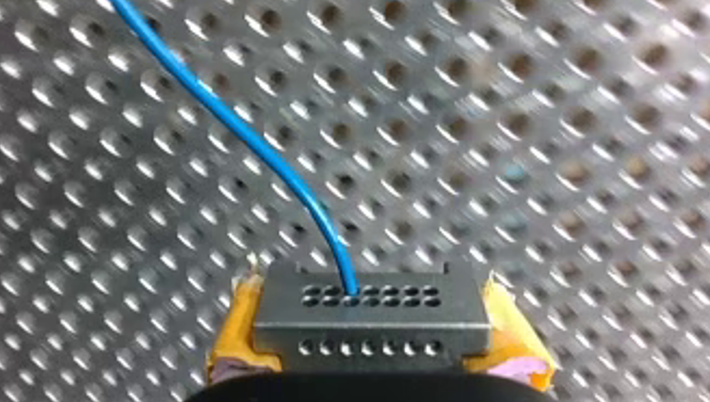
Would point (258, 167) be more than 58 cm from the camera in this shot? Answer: nope
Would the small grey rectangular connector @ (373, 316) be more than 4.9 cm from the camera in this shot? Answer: yep
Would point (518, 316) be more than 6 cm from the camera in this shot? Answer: yep
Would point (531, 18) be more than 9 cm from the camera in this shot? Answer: yep
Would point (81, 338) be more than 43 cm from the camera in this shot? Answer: nope
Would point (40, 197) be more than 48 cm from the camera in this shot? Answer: nope
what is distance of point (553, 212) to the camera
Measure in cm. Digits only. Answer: 23.0
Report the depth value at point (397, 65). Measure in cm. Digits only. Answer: 21.3
